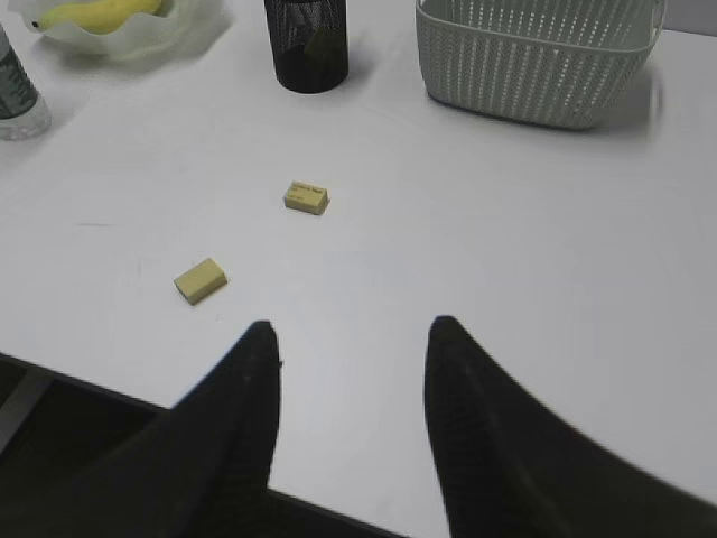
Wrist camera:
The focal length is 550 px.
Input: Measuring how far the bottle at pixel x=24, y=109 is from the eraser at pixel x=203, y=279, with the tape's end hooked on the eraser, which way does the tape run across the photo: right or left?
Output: Left
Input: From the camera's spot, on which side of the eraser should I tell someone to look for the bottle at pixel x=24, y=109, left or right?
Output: Left
